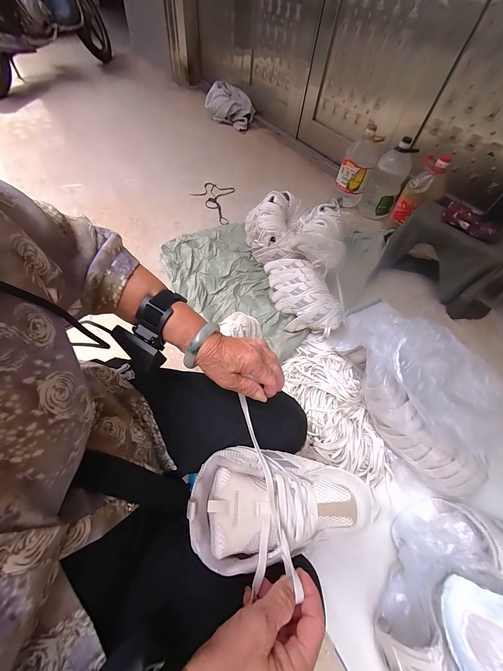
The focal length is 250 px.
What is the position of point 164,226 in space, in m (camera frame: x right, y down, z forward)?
(-0.449, -0.565, 1.284)

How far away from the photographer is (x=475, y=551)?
561 millimetres

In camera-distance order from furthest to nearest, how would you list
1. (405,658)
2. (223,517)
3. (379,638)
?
(379,638) → (405,658) → (223,517)

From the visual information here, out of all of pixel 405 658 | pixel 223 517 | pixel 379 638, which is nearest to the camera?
pixel 223 517

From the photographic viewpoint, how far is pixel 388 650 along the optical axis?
478mm

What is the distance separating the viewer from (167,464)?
33.1cm

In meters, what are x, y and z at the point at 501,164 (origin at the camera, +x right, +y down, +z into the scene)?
(1.034, -0.707, 1.021)

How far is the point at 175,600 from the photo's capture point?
9.69 inches

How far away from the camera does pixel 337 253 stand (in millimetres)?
874

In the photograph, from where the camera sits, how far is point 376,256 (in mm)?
1070

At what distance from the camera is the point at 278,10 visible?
5.539 ft

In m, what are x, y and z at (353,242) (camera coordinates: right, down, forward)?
(0.497, -0.454, 1.210)

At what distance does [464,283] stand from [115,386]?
3.859 ft

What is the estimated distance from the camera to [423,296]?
103.9 centimetres

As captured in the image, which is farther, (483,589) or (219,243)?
(219,243)

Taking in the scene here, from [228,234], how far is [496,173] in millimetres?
1174

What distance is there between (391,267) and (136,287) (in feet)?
3.962

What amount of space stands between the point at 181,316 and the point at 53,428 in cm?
16.3

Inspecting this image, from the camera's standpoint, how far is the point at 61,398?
0.610ft

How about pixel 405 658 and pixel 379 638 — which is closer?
pixel 405 658

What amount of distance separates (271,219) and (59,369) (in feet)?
3.222

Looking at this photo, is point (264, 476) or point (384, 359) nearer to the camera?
point (264, 476)

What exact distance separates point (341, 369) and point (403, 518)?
40.6 cm
